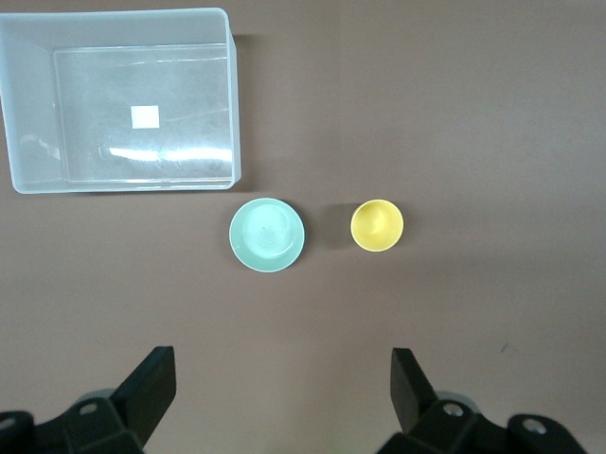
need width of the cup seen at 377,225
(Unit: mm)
approx. 83 millimeters

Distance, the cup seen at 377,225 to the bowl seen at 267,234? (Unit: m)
approx. 0.184 meters

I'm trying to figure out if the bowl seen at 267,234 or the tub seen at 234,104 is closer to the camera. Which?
the tub

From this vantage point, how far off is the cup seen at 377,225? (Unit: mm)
approx. 600 millimeters

